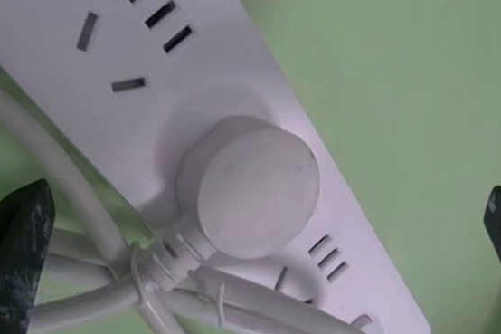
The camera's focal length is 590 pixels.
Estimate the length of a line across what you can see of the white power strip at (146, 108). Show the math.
Physical span ≈ 4.7 cm
Edge pixels: (90, 161), (247, 16)
Span in the image = √((247 − 90)² + (161 − 16)²) = 214 px
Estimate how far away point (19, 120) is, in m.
0.122
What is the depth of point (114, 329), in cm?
18.2
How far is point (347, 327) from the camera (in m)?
0.164
